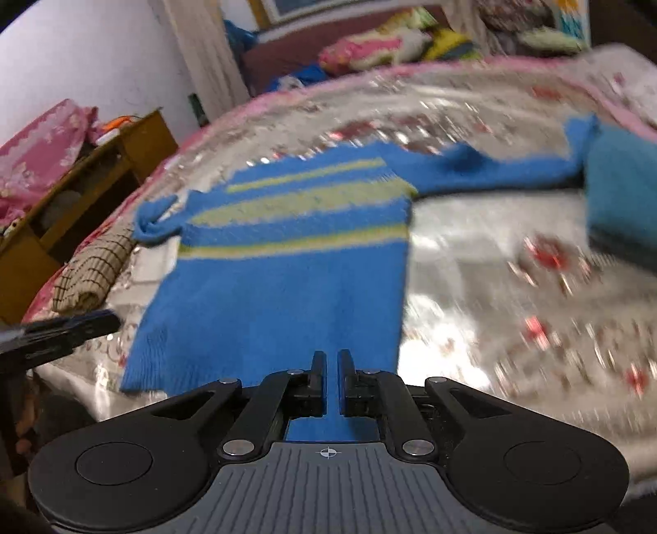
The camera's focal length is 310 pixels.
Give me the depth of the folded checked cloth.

~42.3 cm

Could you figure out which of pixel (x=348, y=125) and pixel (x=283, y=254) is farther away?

pixel (x=348, y=125)

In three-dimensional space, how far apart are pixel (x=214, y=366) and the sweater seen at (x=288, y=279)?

~11.5 cm

